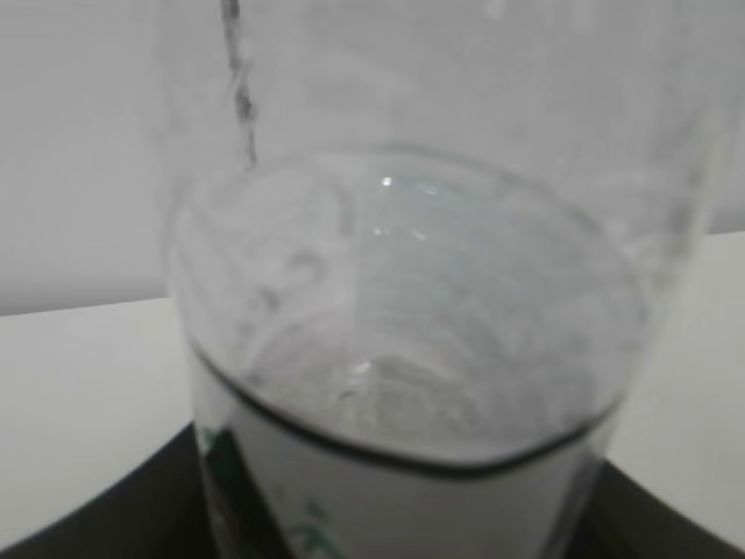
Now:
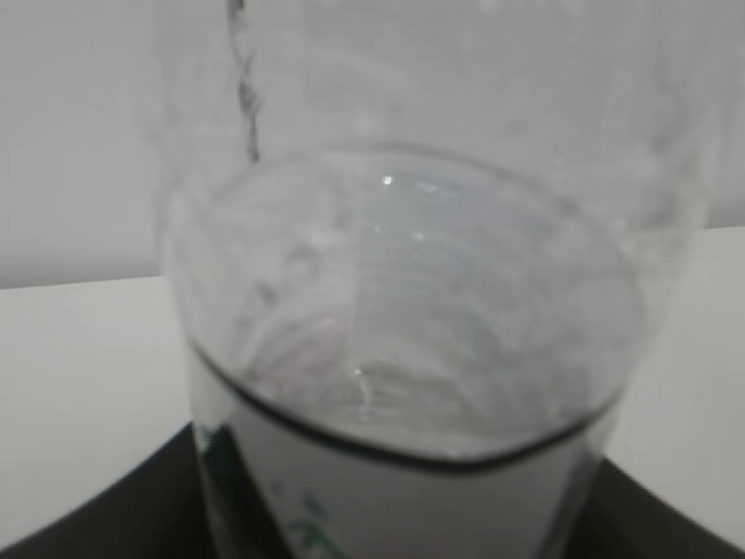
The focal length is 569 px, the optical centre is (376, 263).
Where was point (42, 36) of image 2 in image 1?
[59, 99]
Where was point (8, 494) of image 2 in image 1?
[49, 499]
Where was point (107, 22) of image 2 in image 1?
[116, 86]
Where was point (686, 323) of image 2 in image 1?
[629, 331]
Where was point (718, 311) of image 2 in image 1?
[658, 319]
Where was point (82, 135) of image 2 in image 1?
[95, 181]
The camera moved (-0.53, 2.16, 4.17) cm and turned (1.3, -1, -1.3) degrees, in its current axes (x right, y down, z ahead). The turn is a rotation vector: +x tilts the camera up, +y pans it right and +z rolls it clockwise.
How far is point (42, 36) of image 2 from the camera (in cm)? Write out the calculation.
Same point in image 1: (59, 99)
Lens distortion: small
With the camera's turn undone = (59, 99) rotated by (-1.3, 1, 1.3) degrees = (77, 107)
Parallax in y = 107 - 36 = 71 px
Pixels from centre = 107 - 263 = -156 px
Depth = (focal length × move down - pixels from centre × move ahead) / parallax = (569 × 2.16 - (-156) × 4.17) / 71 = (1229.04 - (-650.52)) / 71 = 1879.56 / 71 = 26.5 cm
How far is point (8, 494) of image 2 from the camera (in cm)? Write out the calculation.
Same point in image 1: (49, 499)
Lens distortion: small
With the camera's turn undone = (49, 499) rotated by (-1.3, 1, 1.3) degrees = (54, 504)
Parallax in x = 54 - 8 = 46 px
Pixels from centre = 54 - 376 = -322 px
Depth = (focal length × move right - pixels from centre × move ahead) / parallax = (569 × (-0.53) - (-322) × 4.17) / 46 = (-301.57 - (-1342.74)) / 46 = 1041.17 / 46 = 22.6 cm
